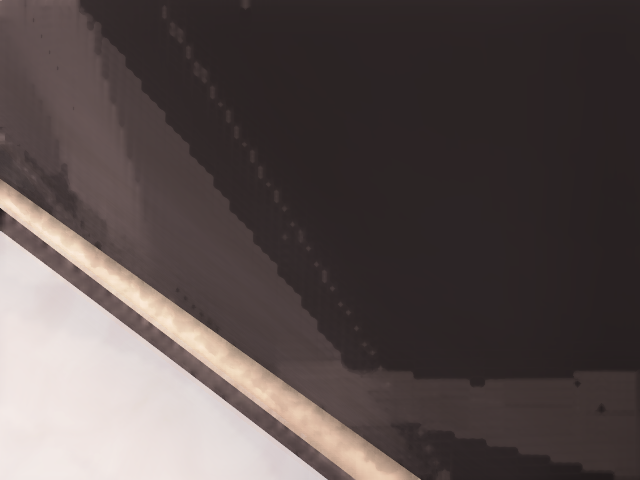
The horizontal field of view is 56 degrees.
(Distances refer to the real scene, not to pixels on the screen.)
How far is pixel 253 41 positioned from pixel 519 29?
0.110 m

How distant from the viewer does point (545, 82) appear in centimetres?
14.5

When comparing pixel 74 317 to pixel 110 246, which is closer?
pixel 110 246

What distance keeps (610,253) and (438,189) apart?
0.063 m

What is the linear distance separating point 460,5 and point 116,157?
1.569 feet

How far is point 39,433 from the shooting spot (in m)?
1.980

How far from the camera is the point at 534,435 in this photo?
43.4 cm

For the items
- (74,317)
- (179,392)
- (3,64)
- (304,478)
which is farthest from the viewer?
(74,317)

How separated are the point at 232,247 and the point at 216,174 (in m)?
0.182

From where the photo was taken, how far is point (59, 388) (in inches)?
80.63

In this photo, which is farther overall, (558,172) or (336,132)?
(336,132)

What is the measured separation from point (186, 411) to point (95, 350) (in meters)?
0.448

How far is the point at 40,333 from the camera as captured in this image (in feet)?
7.199

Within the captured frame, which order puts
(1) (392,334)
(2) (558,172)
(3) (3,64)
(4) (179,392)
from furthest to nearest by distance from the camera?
(4) (179,392), (3) (3,64), (1) (392,334), (2) (558,172)

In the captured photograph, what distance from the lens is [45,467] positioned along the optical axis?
191.0 cm

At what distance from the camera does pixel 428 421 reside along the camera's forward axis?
27.19 inches

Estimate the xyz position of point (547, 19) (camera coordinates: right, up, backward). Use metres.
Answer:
(0.049, 0.047, -0.129)

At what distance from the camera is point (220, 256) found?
65.6 cm

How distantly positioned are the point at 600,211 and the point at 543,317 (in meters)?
0.095

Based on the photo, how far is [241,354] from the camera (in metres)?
1.916

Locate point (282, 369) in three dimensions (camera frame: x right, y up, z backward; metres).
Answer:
(-0.090, -0.312, -1.454)

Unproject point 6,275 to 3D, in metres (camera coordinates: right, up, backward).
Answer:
(-1.245, -0.141, -2.395)

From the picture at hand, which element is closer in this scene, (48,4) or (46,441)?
(48,4)
